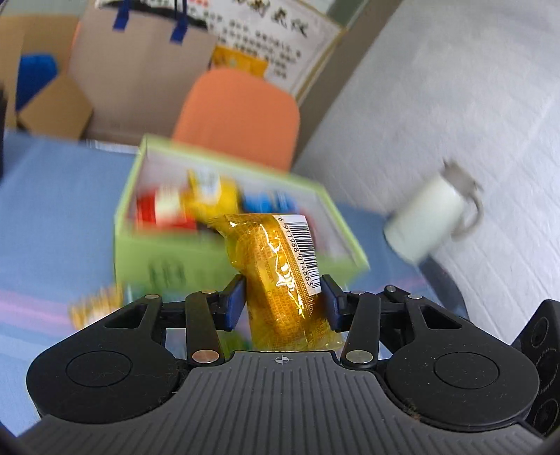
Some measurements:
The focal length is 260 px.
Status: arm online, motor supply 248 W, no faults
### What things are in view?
A gripper holding an orange packet, a green-rimmed box with packets in it, a jug, a chair, a paper bag and a table.

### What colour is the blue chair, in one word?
Orange

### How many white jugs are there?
Just one

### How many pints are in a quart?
There are two pints in a quart.

### Judging from the image, how far is the orange-wrapped snack packet seen at [277, 259] from the white jug seen at [427, 217]? A rough figure will do. Use a full sentence.
The real-world distance between the orange-wrapped snack packet seen at [277, 259] and the white jug seen at [427, 217] is approximately 528 mm.

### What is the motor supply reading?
248 W

